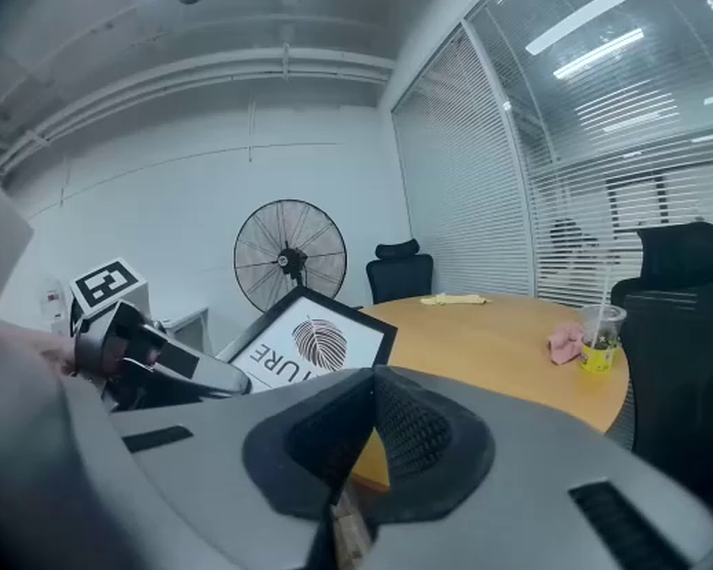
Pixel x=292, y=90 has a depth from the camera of 1.60 meters.
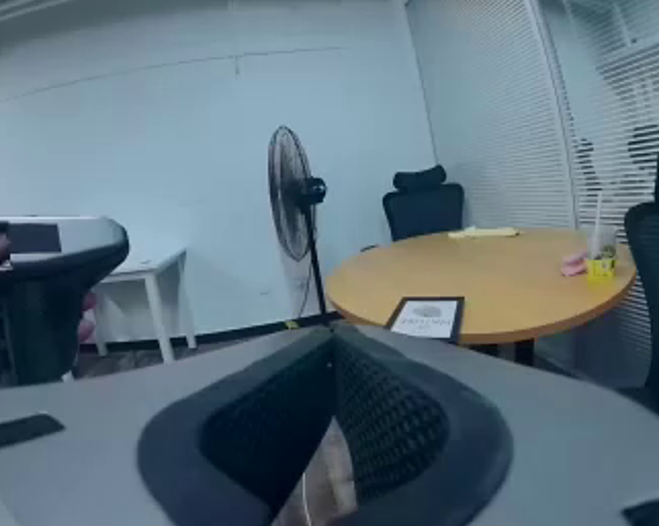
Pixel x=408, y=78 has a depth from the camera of 2.05 meters.
